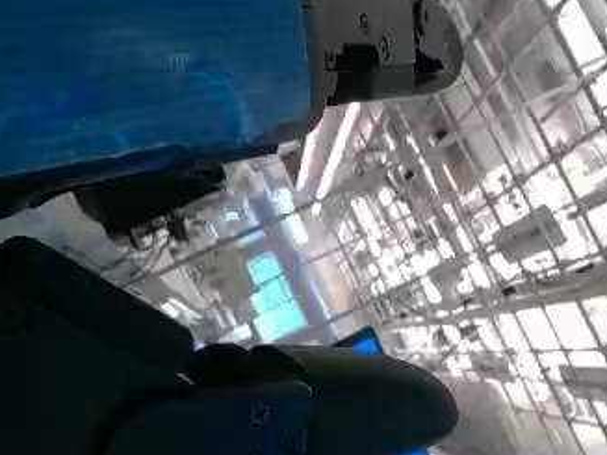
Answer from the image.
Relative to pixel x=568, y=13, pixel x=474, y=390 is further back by 2.3 m.
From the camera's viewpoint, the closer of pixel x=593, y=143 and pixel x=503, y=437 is pixel x=593, y=143.
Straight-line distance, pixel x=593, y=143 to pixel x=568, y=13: 0.7 m.
